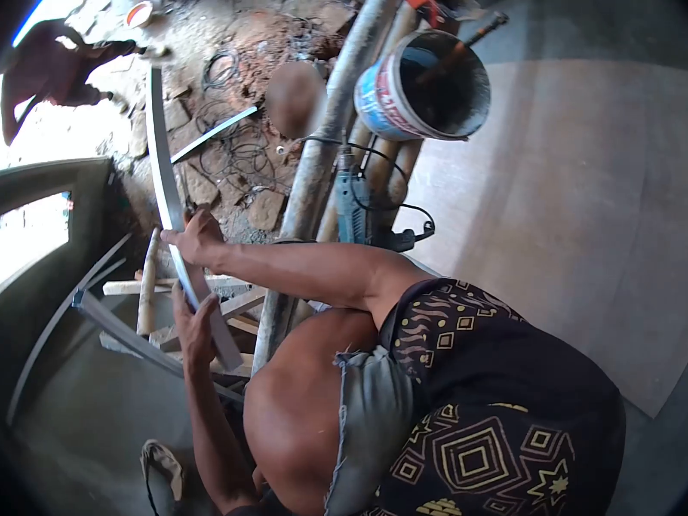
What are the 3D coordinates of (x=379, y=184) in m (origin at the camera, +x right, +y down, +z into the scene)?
(0.072, -0.148, 0.519)

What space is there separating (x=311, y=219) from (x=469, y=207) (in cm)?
86.3

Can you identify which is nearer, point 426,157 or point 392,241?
point 392,241

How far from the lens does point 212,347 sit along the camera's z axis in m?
0.391

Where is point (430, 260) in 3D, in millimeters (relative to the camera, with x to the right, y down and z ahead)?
(427, 13, 1258)

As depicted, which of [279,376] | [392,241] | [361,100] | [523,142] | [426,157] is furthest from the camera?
[426,157]

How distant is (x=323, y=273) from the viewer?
0.307m

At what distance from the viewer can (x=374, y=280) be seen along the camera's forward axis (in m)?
0.280

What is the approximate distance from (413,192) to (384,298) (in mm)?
1246

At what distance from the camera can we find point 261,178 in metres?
1.798

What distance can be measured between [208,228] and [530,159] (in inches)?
44.31

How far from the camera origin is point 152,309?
0.737 m

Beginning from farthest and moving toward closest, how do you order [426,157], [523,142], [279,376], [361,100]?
[426,157], [523,142], [361,100], [279,376]

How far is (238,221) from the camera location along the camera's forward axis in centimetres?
188.5

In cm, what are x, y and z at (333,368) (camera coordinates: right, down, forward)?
(-0.8, 7.8, 17.6)

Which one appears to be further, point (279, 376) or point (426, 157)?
point (426, 157)

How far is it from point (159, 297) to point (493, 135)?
1.608m

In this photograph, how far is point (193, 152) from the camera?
60.66 inches

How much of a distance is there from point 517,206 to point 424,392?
97.2cm

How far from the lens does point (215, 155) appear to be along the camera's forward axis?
1615 mm

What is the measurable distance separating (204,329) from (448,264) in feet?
3.546

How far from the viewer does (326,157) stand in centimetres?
47.8

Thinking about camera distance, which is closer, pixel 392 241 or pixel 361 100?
pixel 361 100
